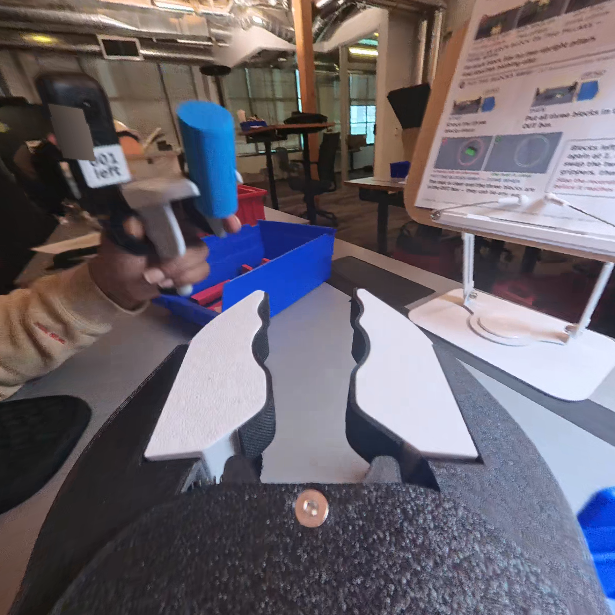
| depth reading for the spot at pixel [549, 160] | 279 millimeters. |
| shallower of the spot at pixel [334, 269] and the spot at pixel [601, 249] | The spot at pixel [601, 249]. |
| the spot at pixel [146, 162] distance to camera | 287 millimeters. |
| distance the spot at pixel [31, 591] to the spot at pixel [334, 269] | 620 millimeters. |
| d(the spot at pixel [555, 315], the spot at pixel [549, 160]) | 1355 millimeters. |
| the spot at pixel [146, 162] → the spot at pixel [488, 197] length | 373 millimeters. |
